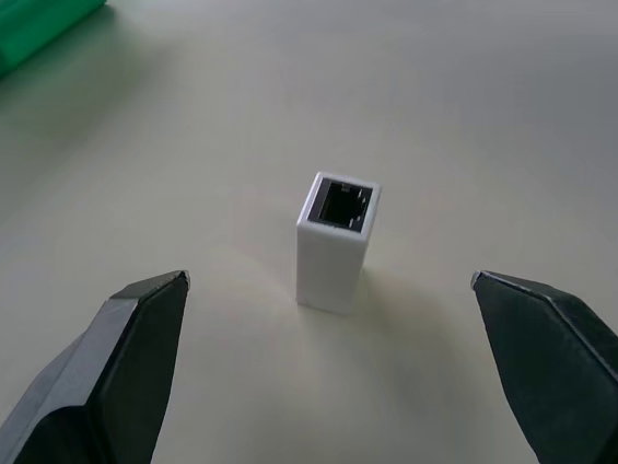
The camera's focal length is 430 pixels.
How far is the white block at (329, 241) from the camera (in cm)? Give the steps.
True size ≈ 1.7 cm
Edge pixels: (296, 233), (365, 250)
Size in pixels = √((365 − 296)² + (250 − 233)²) = 71 px
Distance = focal length × true size ÷ size in pixels = 430 × 1.7 ÷ 71 = 10.3 cm
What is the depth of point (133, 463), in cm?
7.0
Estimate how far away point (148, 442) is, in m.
0.075
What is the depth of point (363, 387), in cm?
11.3
